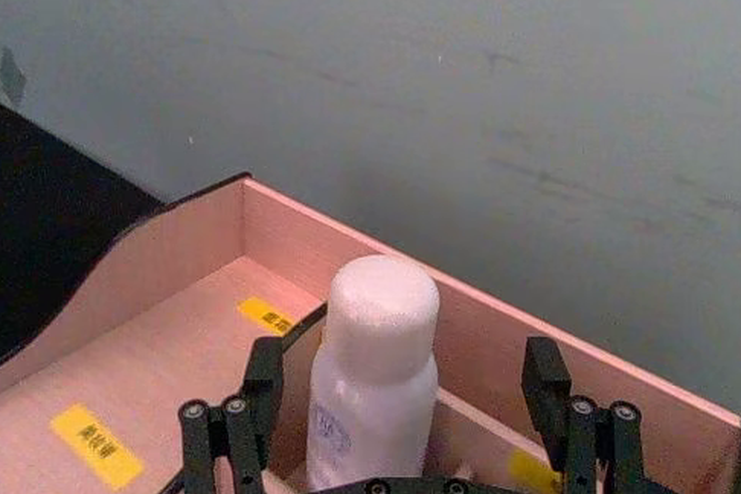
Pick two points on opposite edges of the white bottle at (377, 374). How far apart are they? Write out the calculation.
Real span ~ 4.2 cm
Edge pixels: (311, 370), (436, 378)
Apparent span = sqrt((436 - 311)**2 + (378 - 370)**2) = 125 px
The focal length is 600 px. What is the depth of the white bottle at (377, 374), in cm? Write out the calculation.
Depth = focal length * real span / apparent span = 600 * 4.2 / 125 = 20.2 cm
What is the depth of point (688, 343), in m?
0.31
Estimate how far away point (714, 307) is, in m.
0.30
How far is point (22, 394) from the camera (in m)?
0.27
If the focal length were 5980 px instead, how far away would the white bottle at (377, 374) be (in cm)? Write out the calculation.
Depth = focal length * real span / apparent span = 5980 * 4.2 / 125 = 200.9 cm
